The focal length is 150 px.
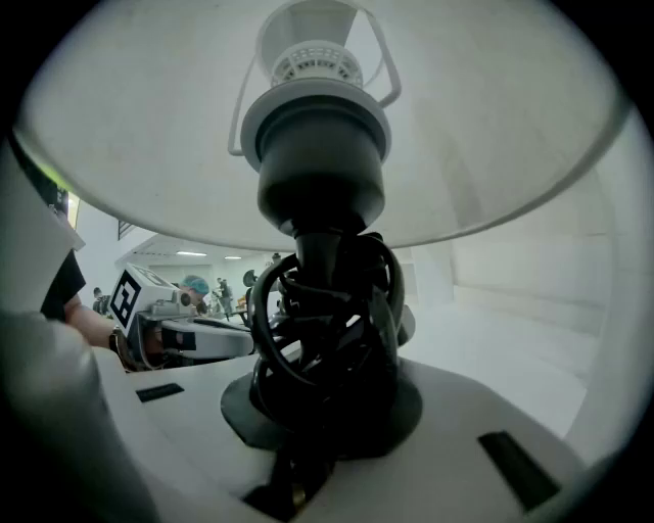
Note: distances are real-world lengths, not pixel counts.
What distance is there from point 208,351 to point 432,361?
1.718 ft

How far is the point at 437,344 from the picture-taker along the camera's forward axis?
41.1 centimetres

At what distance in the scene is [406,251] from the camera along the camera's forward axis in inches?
37.83

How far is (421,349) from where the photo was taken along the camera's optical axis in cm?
42.1

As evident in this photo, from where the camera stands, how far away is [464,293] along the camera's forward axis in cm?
61.9

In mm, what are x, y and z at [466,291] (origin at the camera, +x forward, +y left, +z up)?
(606, -683, -151)

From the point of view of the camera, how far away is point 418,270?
687mm

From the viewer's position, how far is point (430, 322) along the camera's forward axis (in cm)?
56.4

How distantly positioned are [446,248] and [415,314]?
38.0cm

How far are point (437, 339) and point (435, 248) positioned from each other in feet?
1.495

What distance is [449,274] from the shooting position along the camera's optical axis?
699mm

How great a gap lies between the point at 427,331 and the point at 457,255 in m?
0.447

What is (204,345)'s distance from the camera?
0.397ft

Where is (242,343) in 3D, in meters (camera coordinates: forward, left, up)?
(0.148, 0.096, -0.092)

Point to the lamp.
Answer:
(323, 194)
